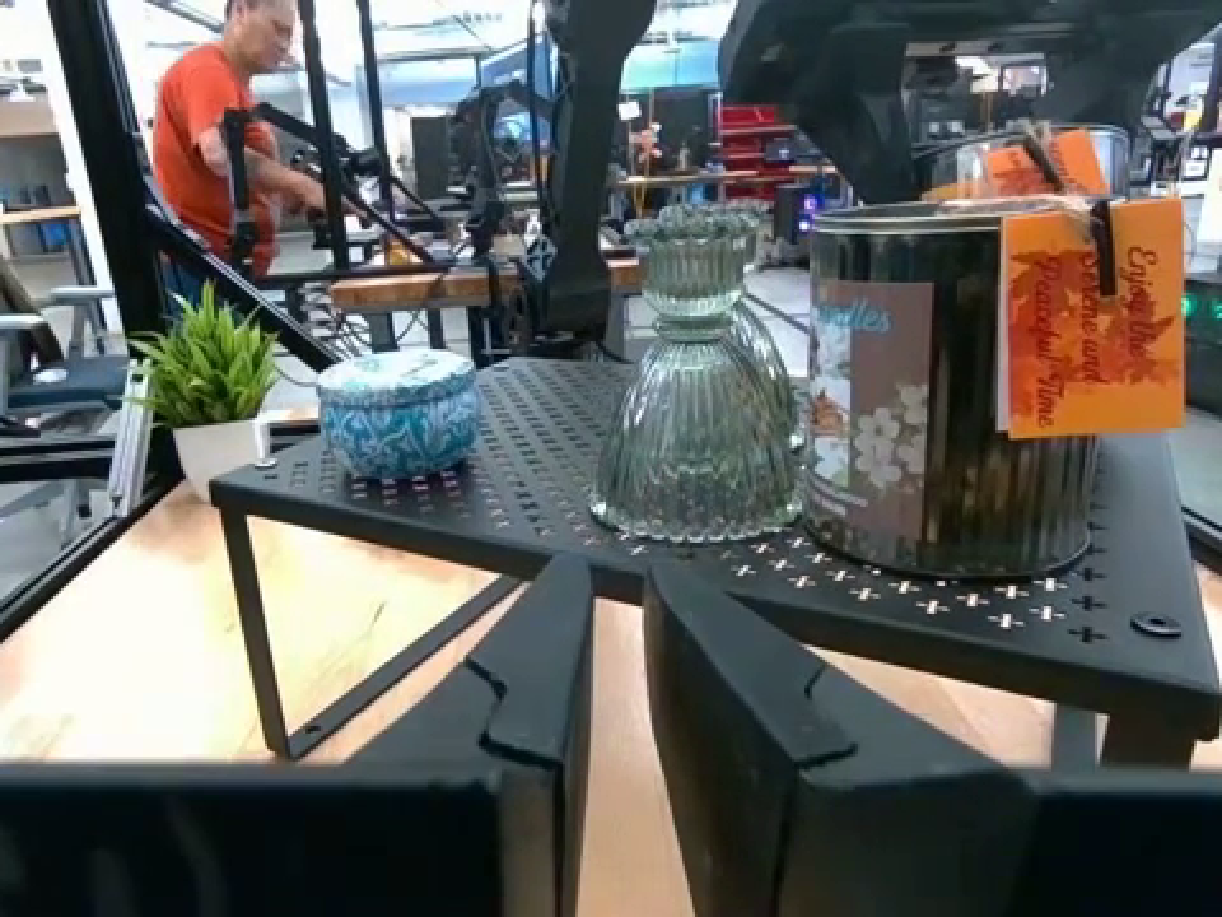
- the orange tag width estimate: 38 mm
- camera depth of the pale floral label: 206 mm
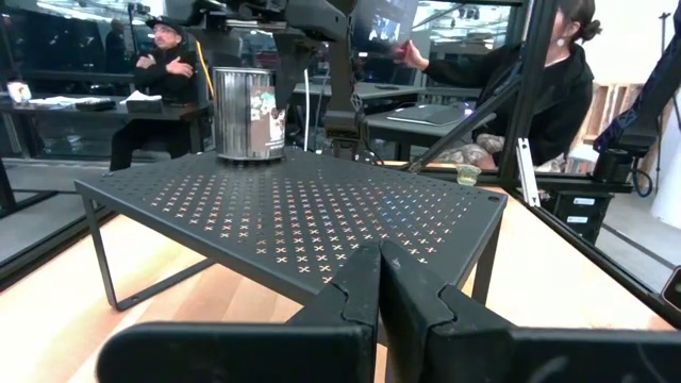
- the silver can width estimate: 61 mm
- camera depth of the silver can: 340 mm
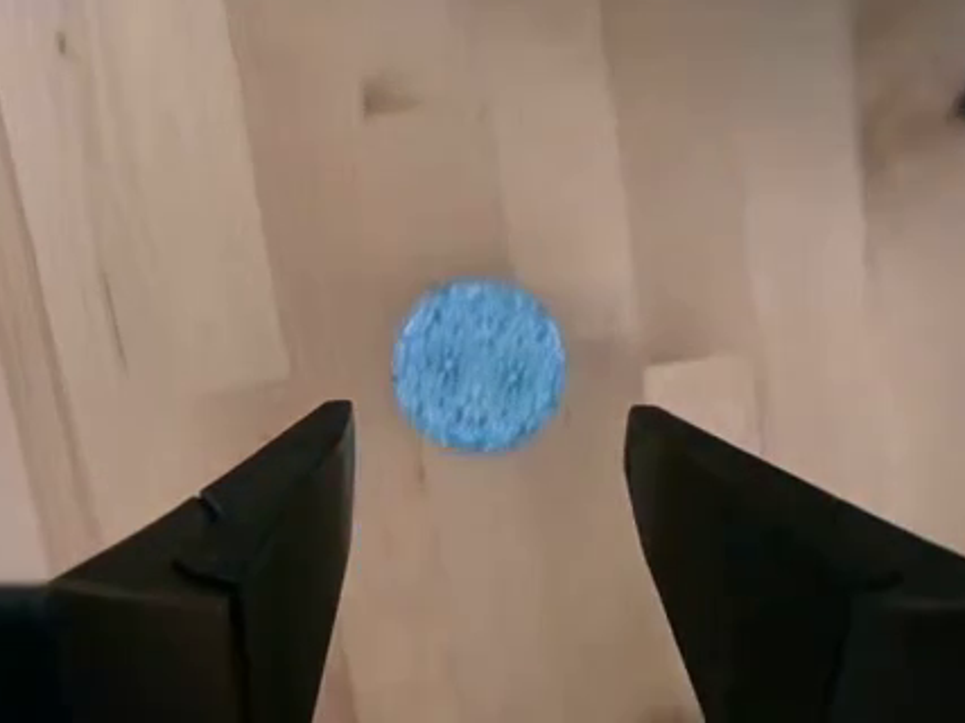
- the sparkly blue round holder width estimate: 59 mm
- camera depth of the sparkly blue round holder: 257 mm
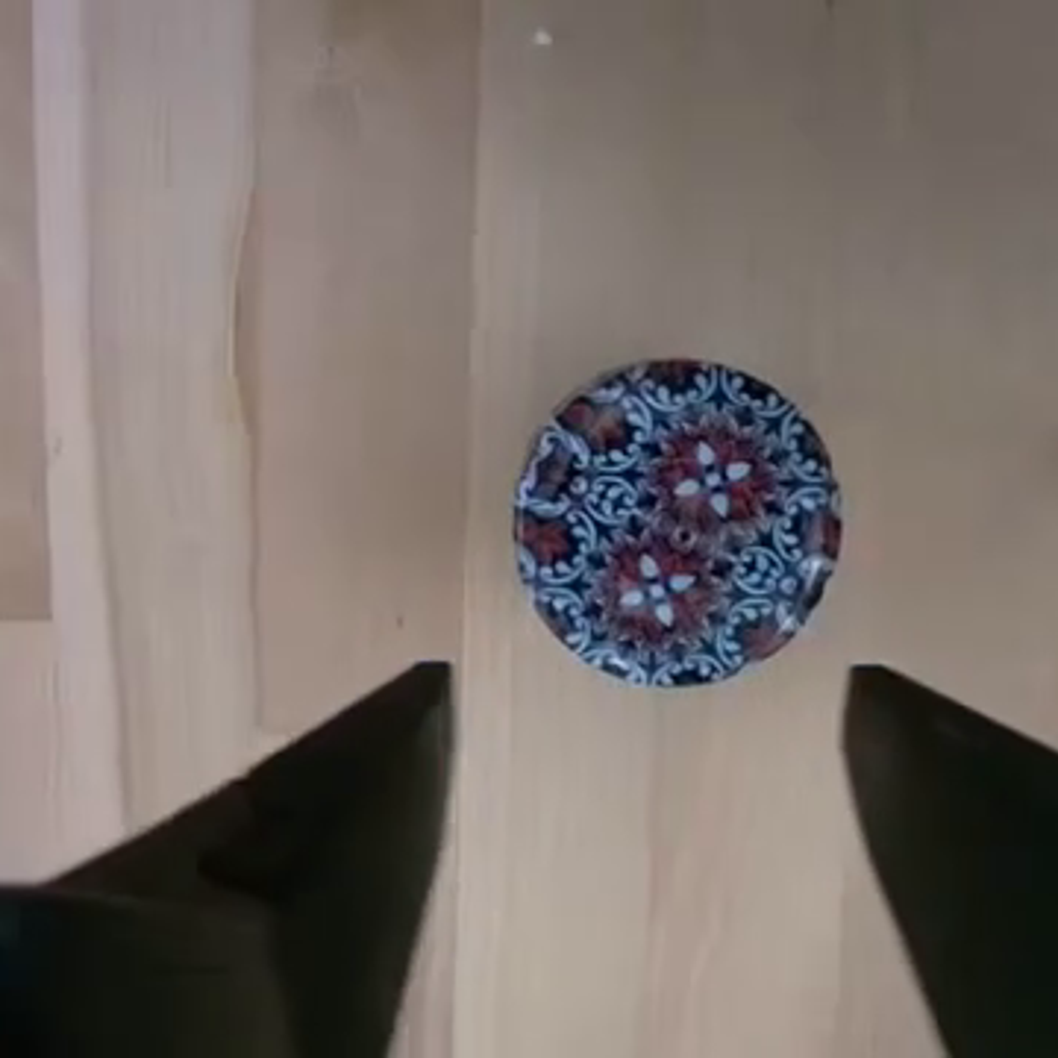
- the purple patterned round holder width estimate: 61 mm
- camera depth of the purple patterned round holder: 175 mm
